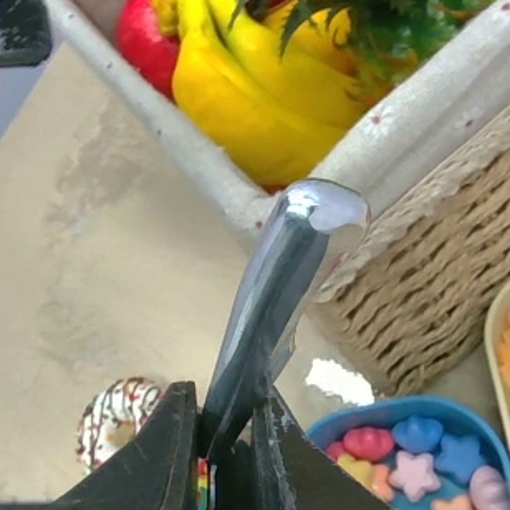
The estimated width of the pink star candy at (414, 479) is two centimetres.
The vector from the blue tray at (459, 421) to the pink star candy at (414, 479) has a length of three centimetres.
